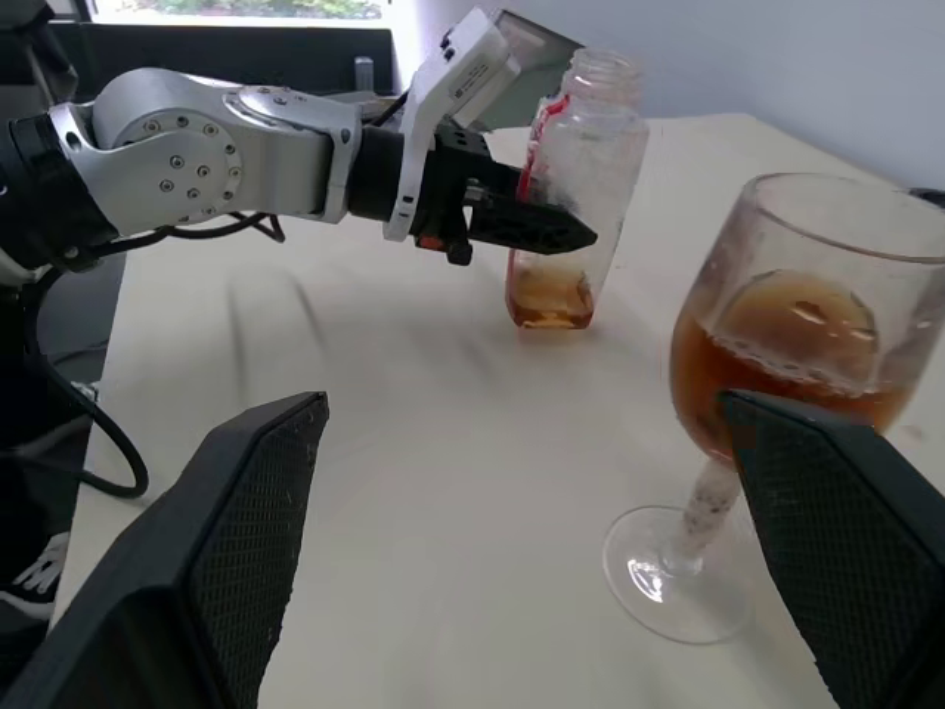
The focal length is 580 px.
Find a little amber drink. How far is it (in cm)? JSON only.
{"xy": [550, 303], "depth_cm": 38.7}
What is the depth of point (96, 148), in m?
0.262
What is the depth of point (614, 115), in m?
0.307
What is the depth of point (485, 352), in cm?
37.6
